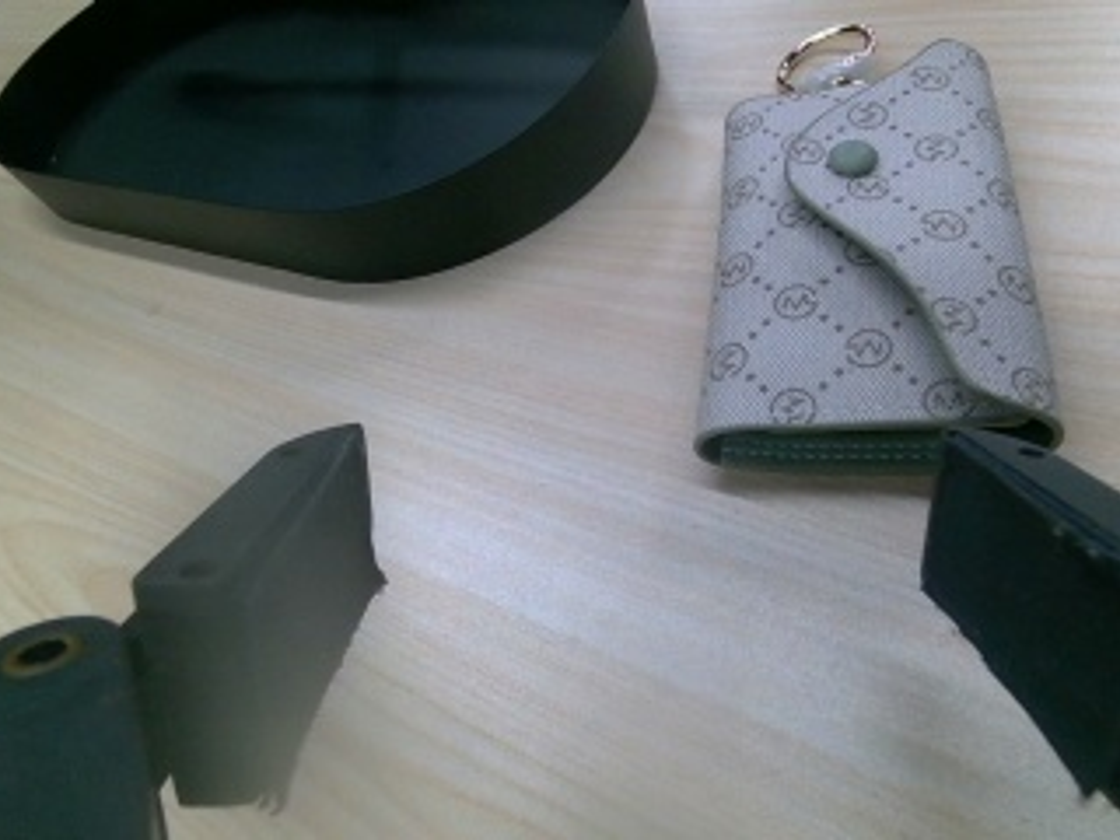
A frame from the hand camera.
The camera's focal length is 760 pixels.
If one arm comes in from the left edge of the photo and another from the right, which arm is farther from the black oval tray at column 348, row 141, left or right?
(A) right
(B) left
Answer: (A)
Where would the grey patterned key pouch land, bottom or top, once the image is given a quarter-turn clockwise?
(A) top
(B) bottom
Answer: (B)
